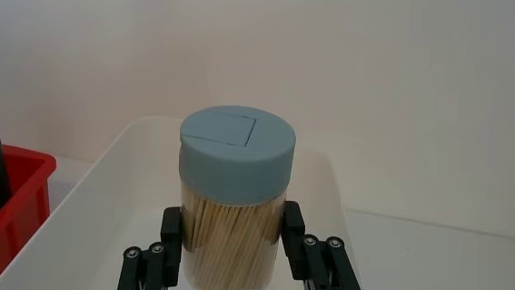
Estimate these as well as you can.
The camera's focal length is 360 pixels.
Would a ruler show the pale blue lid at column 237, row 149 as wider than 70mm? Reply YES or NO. NO
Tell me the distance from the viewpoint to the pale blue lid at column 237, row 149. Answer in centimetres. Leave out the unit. 12.9
